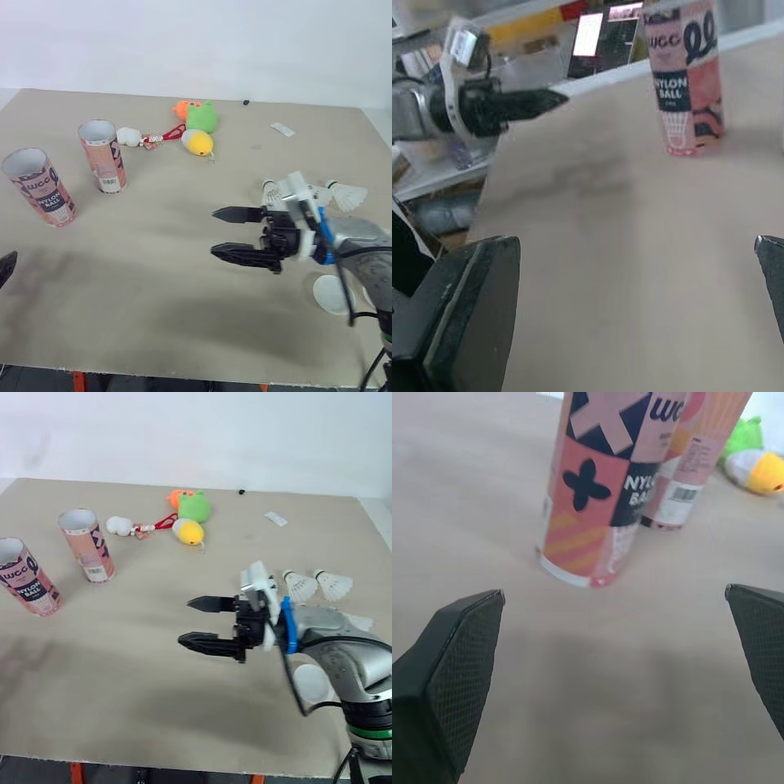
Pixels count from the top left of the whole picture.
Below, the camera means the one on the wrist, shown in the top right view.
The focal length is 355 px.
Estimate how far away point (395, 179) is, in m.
1.06
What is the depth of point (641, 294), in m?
0.23
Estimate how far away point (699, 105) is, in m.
0.34
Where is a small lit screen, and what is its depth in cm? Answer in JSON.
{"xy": [588, 35], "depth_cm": 93.4}
